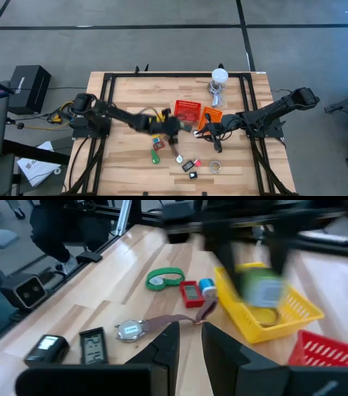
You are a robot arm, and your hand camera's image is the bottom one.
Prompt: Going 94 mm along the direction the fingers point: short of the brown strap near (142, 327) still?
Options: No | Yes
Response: Yes

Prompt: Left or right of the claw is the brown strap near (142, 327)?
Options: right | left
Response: left

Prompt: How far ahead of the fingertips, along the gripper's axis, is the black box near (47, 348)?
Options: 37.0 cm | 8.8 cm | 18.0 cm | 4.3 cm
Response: 8.8 cm

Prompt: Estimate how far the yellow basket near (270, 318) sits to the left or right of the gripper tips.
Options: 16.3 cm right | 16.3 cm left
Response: 16.3 cm right

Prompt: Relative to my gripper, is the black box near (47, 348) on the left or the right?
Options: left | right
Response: left

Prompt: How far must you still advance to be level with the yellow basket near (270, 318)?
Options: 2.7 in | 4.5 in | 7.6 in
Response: 7.6 in

